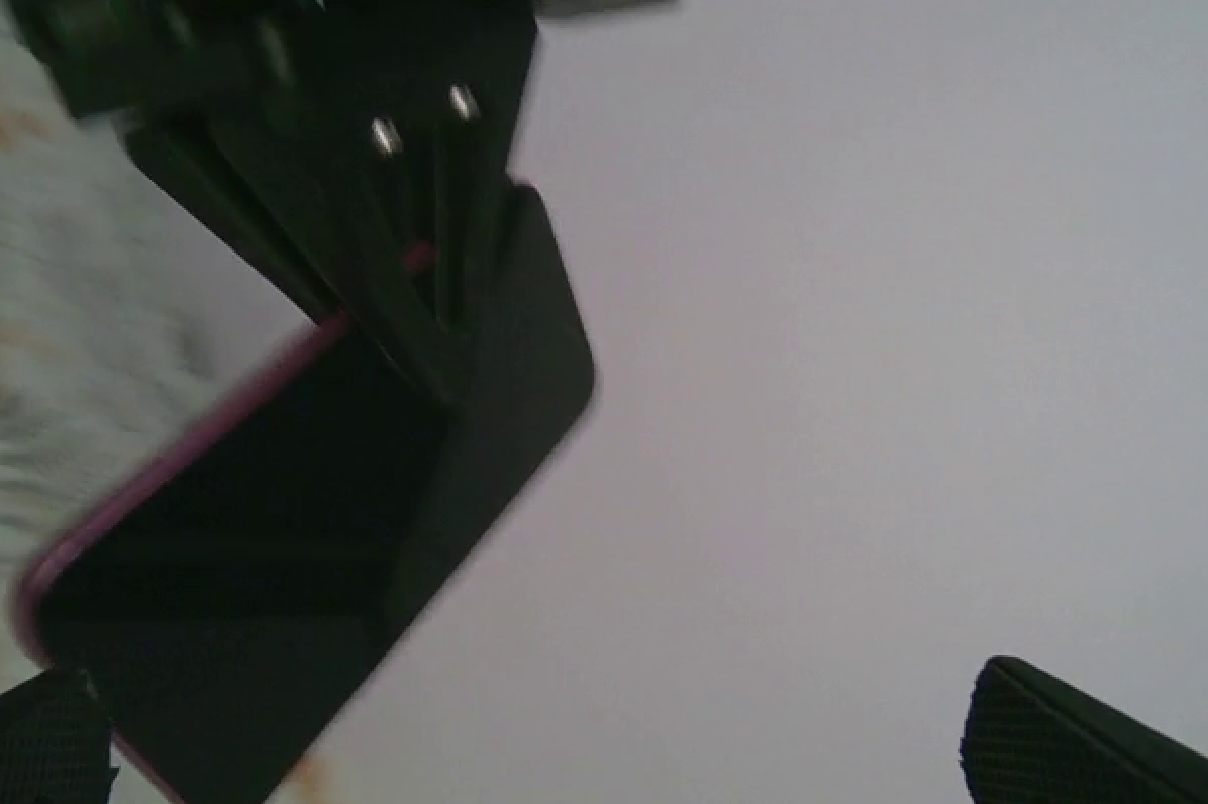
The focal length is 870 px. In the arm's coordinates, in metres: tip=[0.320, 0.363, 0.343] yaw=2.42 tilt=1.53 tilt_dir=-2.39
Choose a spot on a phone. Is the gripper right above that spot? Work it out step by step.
Phone: pixel (229, 592)
Spot straight below the gripper: left of the picture
Gap right in the picture ≈ 0.007 m
Gap up in the picture ≈ 0.060 m
Picture right, in the arm's axes = (cos(yaw), sin(yaw)) = (cos(2.42), sin(2.42)) = (-0.751, 0.661)
Picture up, in the arm's axes = (-sin(yaw), cos(yaw)) = (-0.661, -0.751)
Move = gap right × picture right + gap up × picture up = 0.007 × (-0.751, 0.661) + 0.060 × (-0.661, -0.751) = (-0.045, -0.040) m
New position = tip + move = (0.320, 0.363) + (-0.045, -0.040) = (0.275, 0.323) m
Length of the move = √((-0.045)² + (-0.040)²) = 0.060 m
Lined up (within 0.02 m)? 0.060 ≥ 0.02, so no
